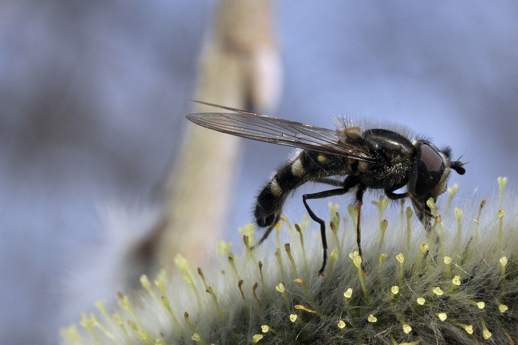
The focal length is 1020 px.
**How far off is the fly at pixel x=341, y=165 from the willow catkin at pixel x=361, y=344?**
approx. 1.0 cm

**Length of the fly at pixel x=341, y=165 (longest side)?**
approx. 1.2 cm

**Guess how far the fly at pixel x=341, y=165 is from the lens.**
approx. 4.6 cm

**Tell me how far into the scene the willow catkin at pixel x=361, y=344 sits, measured from the camera.**
approx. 3.9 cm

